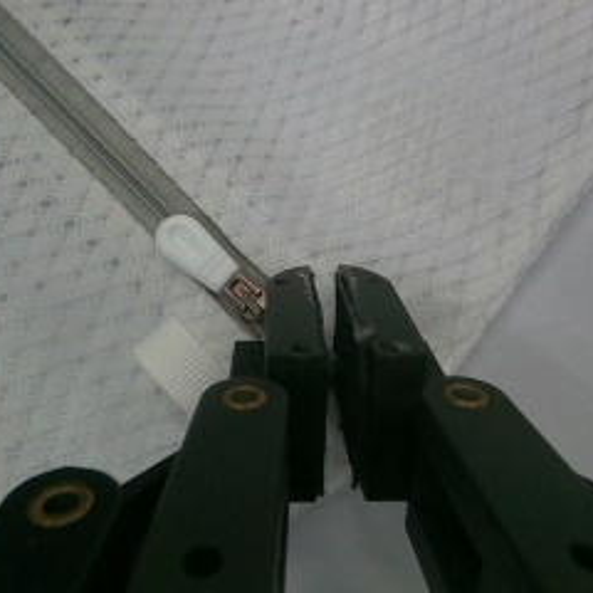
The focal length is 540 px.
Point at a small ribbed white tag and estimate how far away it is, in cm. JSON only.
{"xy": [171, 357], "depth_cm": 10.2}
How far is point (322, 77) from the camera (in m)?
0.141
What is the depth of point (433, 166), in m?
0.125
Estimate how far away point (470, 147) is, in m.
0.127
